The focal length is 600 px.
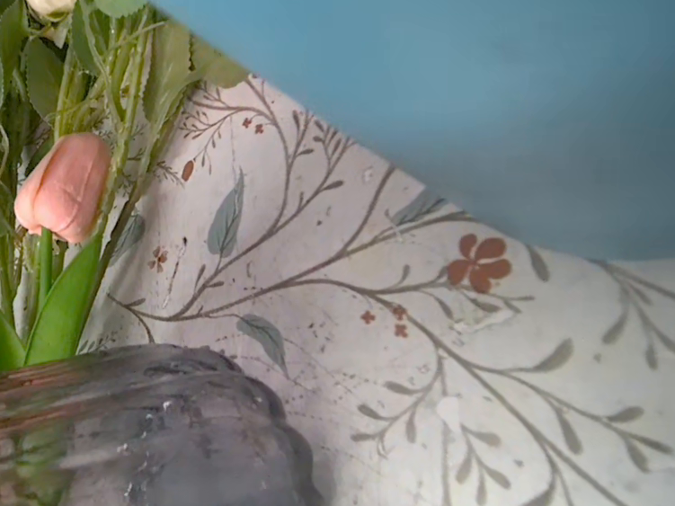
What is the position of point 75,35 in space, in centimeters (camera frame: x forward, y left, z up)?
(23.4, 10.8, 8.6)

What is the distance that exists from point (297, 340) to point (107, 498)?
93 millimetres

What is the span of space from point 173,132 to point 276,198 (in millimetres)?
65

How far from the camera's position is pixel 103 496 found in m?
0.132

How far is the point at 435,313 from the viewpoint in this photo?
0.194 m

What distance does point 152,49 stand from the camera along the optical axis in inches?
9.53

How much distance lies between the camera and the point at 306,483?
189 mm

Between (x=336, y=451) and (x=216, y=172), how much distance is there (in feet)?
0.351

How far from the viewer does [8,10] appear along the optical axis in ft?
0.816

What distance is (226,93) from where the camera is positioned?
0.245 meters

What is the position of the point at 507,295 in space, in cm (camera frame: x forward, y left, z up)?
(18.6, -4.1, -1.0)

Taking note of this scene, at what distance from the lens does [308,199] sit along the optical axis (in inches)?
8.61

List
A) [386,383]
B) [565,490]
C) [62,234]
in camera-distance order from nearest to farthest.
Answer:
[565,490] < [386,383] < [62,234]

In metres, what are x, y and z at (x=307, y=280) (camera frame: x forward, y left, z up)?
(0.215, 0.012, -0.009)

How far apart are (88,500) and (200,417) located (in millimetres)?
41

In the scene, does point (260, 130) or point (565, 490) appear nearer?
point (565, 490)

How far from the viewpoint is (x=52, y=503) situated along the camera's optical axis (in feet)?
0.402

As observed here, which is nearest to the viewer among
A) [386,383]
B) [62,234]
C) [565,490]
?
[565,490]

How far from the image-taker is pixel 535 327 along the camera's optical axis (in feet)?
0.597

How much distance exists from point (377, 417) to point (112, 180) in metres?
0.131

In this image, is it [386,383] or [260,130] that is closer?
[386,383]
